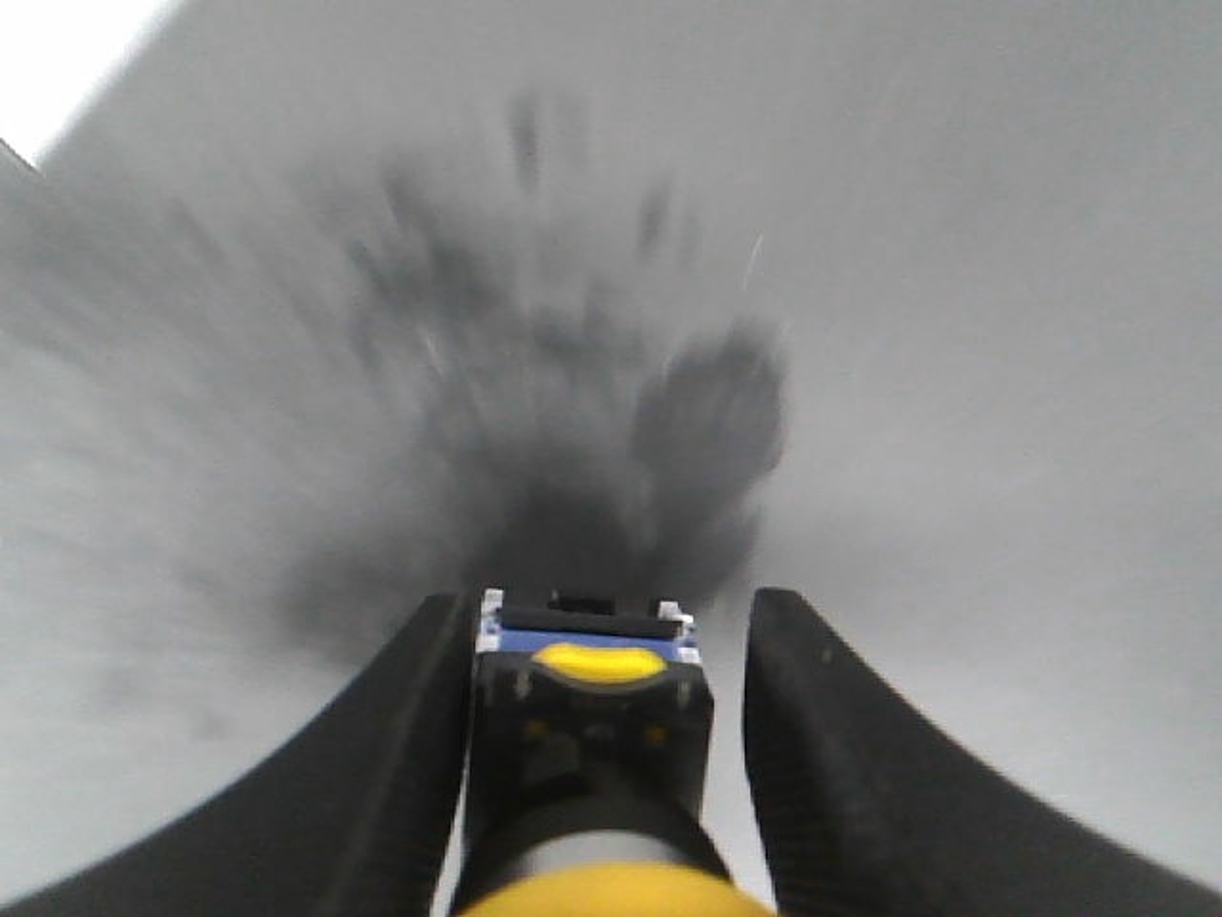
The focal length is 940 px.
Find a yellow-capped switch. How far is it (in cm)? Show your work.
Pixel: (587, 663)
Opposite edges: (533, 659), (662, 669)
Size in pixels = √((662 - 533)² + (669 - 659)²) = 129 px
Actual size ≈ 1.5 cm
Distance = focal length × actual size / size in pixels = 940 × 1.5 / 129 = 10.9 cm
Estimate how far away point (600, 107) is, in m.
0.28
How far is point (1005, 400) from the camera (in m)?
0.26
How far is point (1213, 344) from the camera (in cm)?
26.9
